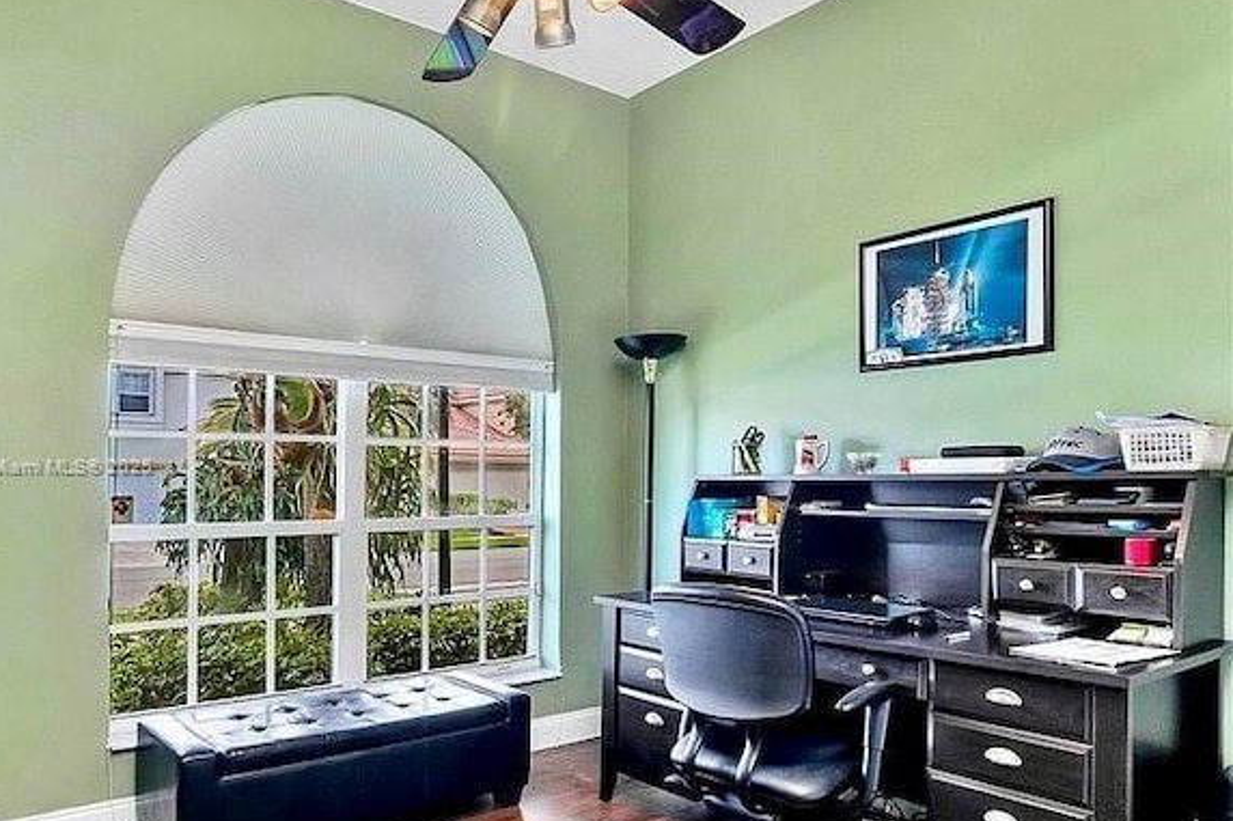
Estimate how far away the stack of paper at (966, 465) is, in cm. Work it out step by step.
Opposite edges: (904, 465), (1026, 465)
Real size: about 37.3 cm
Size in the image = 1026 - 904 = 122 px
Focal length: about 900 px
Distance = focal length * real size / size in the image = 900 * 37.3 / 122 = 275.2 cm
